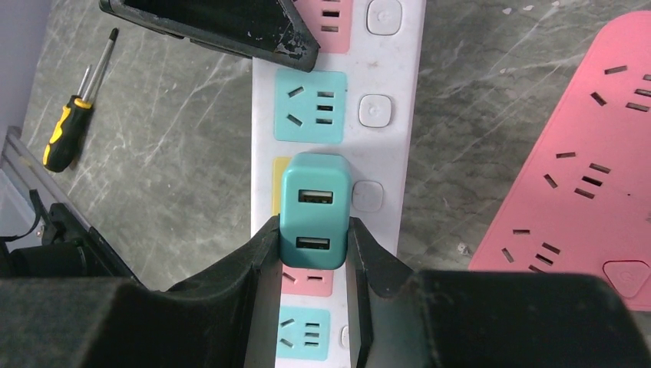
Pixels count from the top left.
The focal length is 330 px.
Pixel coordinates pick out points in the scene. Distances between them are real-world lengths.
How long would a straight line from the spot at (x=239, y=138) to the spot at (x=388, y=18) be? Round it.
0.18 m

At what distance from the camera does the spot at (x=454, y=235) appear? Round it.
0.21 m or so.

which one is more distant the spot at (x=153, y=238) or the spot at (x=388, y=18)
Looks like the spot at (x=153, y=238).

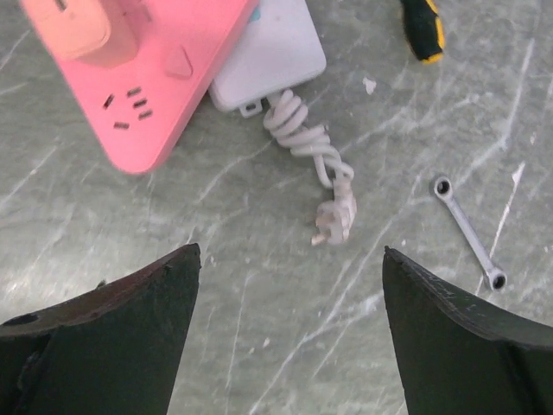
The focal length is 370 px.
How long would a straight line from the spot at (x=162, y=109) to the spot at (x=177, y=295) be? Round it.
0.12 m

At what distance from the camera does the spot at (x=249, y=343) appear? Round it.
0.30 m or so.

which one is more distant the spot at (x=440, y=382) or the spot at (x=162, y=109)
Looks like the spot at (x=162, y=109).

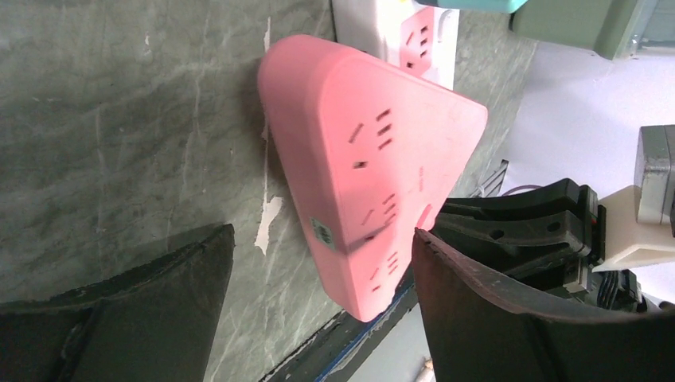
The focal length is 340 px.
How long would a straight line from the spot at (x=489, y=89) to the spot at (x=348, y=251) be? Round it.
0.37 m

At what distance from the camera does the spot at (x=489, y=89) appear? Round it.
0.42 m or so.

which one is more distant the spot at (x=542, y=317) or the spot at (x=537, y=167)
Looks like the spot at (x=537, y=167).

